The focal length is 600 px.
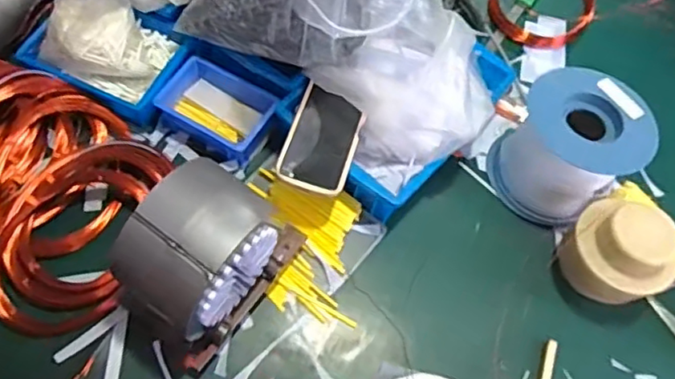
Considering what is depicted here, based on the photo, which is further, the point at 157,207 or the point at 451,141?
the point at 451,141

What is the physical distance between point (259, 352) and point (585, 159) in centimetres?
45.5

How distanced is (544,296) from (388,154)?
10.35 inches

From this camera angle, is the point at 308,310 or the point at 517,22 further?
the point at 517,22

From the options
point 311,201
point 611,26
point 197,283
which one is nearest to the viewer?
point 197,283

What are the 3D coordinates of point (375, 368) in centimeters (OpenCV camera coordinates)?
(4.2, 20.7, 72.6)

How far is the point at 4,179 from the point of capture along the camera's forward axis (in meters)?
0.732

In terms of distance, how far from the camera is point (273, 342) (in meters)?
0.722

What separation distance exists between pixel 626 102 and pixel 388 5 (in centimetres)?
32.1

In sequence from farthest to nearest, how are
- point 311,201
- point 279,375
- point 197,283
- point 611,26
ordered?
point 611,26, point 311,201, point 279,375, point 197,283

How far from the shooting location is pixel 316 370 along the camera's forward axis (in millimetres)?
717

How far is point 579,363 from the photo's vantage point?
0.749m

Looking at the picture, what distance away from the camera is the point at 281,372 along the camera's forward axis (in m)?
0.711

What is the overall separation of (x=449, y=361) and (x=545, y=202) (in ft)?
0.804

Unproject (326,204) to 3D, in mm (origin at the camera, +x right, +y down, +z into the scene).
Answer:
(-16, 19, 779)

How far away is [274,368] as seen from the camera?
0.712 meters

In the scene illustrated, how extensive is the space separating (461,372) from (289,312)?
0.701 ft

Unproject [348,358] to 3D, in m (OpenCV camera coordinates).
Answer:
(0.011, 0.197, 0.726)

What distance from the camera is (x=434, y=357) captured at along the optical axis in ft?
2.456

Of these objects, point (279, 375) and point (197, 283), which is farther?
point (279, 375)

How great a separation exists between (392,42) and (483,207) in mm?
252

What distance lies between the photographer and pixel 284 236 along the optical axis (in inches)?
28.66

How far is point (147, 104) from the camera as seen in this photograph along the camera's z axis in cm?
78.6
